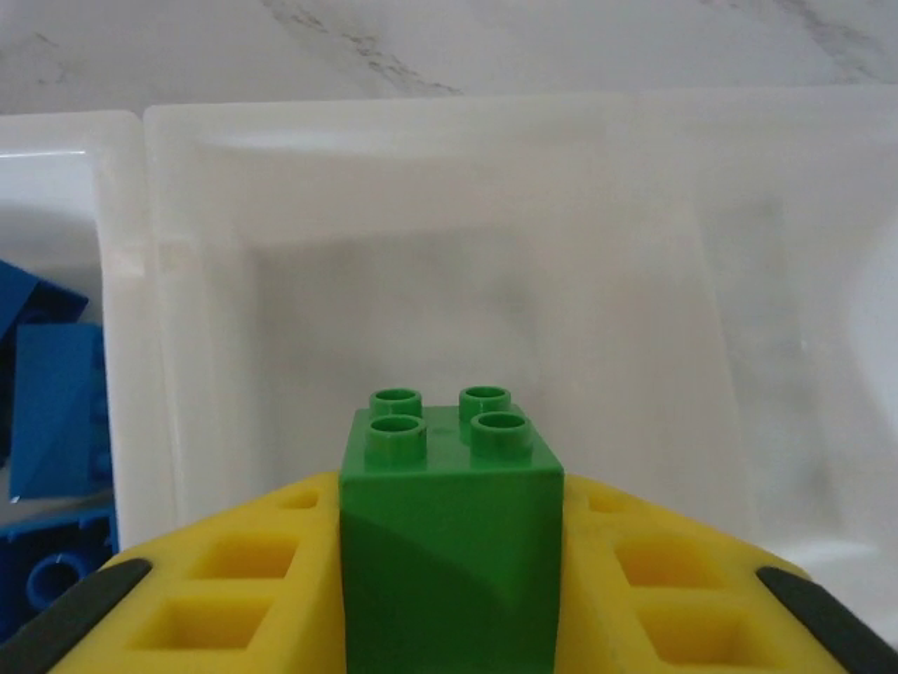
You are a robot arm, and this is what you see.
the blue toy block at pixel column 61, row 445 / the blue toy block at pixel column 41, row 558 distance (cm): 2.8
